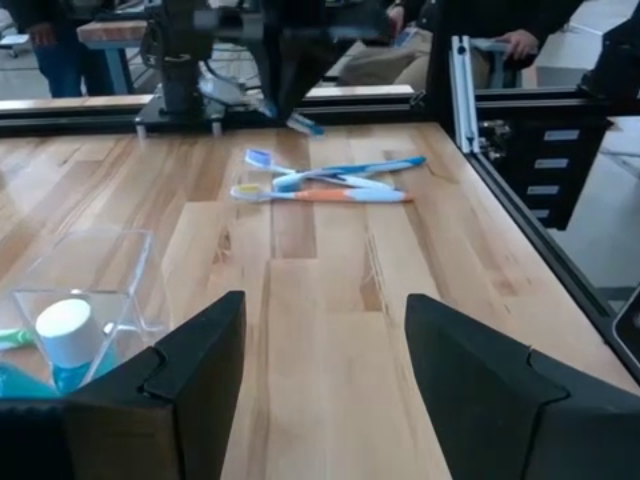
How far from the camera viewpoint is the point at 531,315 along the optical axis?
31.4 cm

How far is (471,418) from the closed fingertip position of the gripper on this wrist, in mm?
42

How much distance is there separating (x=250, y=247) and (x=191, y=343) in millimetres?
309

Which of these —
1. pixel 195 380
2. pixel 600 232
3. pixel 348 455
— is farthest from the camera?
pixel 600 232

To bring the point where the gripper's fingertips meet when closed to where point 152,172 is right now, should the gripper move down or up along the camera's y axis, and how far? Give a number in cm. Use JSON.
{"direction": "up", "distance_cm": 10.1}

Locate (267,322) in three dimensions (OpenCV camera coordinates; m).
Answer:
(-0.038, 0.059, 0.308)

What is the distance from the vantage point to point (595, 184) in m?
2.26

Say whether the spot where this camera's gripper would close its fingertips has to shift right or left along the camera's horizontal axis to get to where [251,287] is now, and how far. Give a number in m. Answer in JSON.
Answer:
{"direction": "left", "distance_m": 0.056}

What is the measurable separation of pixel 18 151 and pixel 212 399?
653mm

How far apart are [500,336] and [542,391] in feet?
0.06

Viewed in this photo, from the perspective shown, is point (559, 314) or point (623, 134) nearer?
point (559, 314)

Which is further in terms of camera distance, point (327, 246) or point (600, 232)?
point (600, 232)

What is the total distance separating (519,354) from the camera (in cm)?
7.5

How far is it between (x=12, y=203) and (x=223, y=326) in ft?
1.62

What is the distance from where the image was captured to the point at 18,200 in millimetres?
454

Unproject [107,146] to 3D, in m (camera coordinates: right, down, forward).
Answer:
(-0.297, -0.131, 0.578)

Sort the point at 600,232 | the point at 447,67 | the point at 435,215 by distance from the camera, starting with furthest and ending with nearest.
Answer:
1. the point at 600,232
2. the point at 447,67
3. the point at 435,215

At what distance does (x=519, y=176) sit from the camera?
66.7 cm

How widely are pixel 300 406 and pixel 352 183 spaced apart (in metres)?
0.27

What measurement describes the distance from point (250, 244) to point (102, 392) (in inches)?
12.96

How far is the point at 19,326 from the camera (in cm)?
30.3

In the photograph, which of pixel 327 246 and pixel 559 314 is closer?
pixel 559 314

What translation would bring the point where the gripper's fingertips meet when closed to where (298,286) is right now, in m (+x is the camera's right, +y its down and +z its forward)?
(-0.019, 0.016, 0.230)

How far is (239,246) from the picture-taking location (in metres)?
0.38

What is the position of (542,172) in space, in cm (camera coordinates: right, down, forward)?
(32.5, -9.9, 66.3)

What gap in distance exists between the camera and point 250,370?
0.27 metres

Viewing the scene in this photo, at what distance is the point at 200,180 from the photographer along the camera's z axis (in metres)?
0.49
